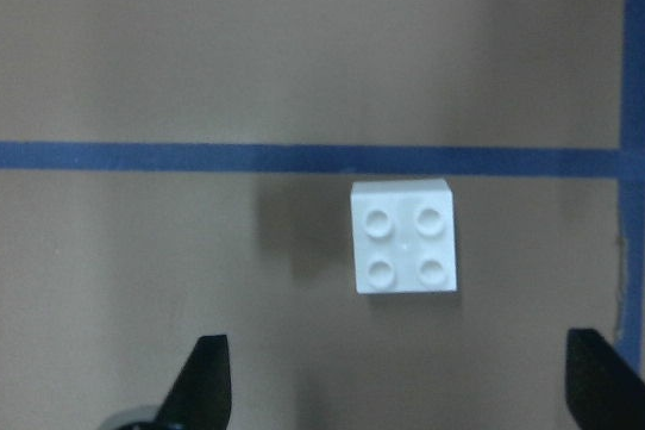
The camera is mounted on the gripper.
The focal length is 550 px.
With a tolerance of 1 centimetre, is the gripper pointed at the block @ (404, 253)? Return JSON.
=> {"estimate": false}
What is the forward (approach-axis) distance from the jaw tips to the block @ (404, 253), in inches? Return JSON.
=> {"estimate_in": 0.8}
